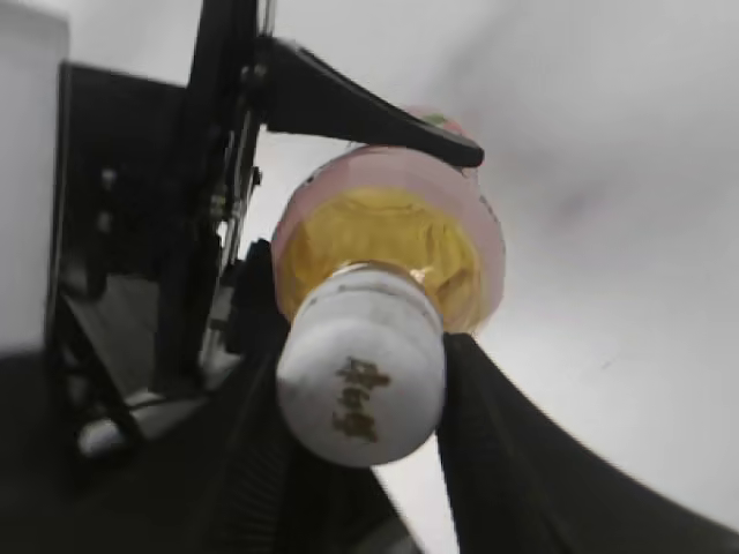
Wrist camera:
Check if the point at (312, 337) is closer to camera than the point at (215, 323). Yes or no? yes
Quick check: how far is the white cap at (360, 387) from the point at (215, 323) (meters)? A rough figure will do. 0.11 metres
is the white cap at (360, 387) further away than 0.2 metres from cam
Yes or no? no
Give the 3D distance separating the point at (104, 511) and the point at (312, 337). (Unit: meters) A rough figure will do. 0.04 metres
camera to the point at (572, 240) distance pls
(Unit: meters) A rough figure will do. 0.33 metres
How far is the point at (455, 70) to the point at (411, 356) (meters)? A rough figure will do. 0.29 metres
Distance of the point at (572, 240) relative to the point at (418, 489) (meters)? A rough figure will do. 0.18 metres
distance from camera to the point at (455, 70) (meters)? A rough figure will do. 0.35 metres
